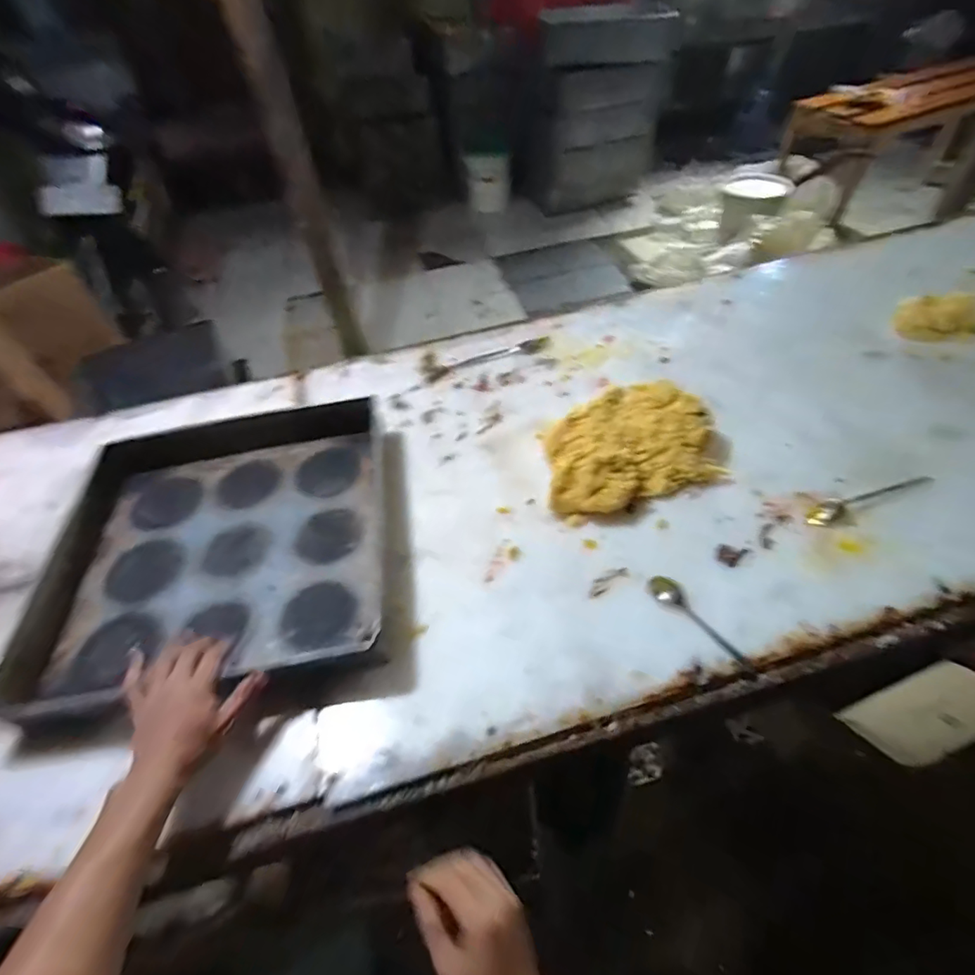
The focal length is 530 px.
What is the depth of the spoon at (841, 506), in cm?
66.0
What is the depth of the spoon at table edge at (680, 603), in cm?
56.3
